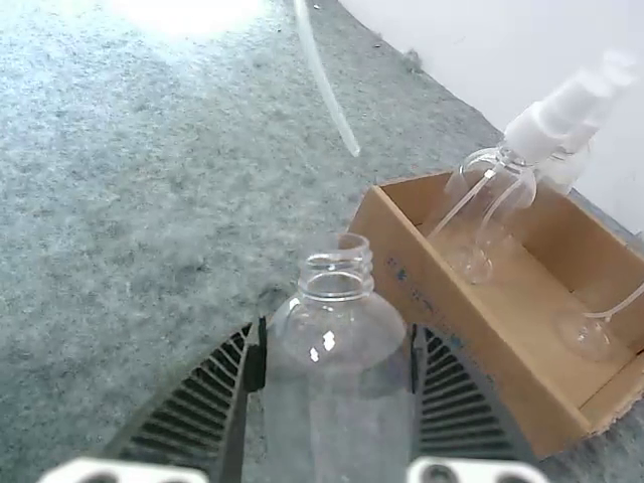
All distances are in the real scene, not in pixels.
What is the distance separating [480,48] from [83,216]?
0.438 meters

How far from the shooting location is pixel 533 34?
0.461m

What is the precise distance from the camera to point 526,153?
0.215 m

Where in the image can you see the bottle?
[337,343]

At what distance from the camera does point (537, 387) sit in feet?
0.627

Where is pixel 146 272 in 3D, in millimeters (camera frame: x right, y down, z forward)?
(-91, 15, 225)

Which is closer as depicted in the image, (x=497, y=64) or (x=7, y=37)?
(x=7, y=37)

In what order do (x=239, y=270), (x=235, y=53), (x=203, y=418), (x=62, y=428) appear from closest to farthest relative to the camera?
(x=203, y=418) → (x=62, y=428) → (x=239, y=270) → (x=235, y=53)

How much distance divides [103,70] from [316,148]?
0.516 ft

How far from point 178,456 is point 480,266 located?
0.269 metres

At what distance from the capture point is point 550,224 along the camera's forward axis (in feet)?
1.071

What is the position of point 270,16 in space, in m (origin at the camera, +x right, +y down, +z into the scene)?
(-0.062, -0.229, 0.462)

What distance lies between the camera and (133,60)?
337mm

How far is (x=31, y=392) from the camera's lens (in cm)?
17.7

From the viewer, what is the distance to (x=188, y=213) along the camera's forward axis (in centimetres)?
25.8

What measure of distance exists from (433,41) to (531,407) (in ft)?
1.438

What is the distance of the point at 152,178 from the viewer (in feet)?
0.878

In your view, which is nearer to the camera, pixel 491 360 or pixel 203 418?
pixel 203 418
